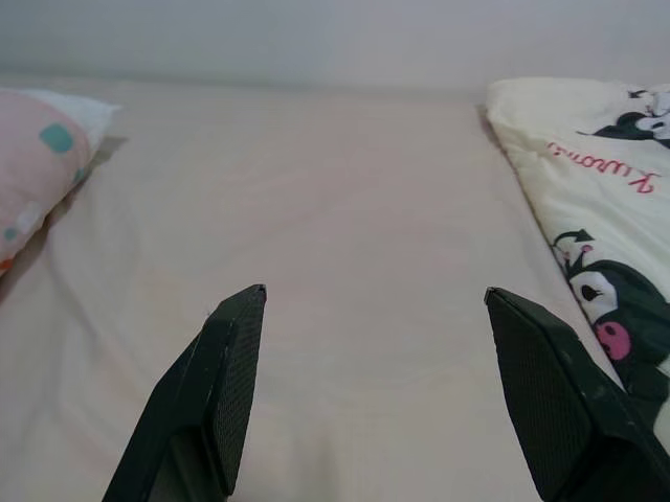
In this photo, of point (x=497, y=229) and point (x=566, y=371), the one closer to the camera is point (x=566, y=371).
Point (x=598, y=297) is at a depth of 45.9cm.
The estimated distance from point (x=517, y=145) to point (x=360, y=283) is 38.9cm.
